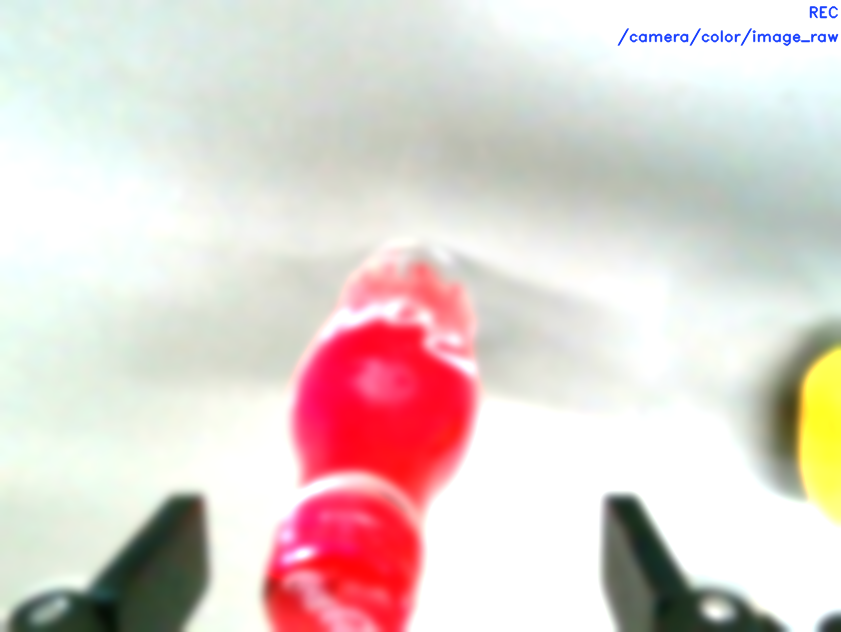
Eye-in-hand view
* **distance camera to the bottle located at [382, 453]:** 150mm.
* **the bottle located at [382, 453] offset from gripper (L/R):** Left 3mm.
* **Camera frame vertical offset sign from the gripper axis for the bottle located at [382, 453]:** Up.
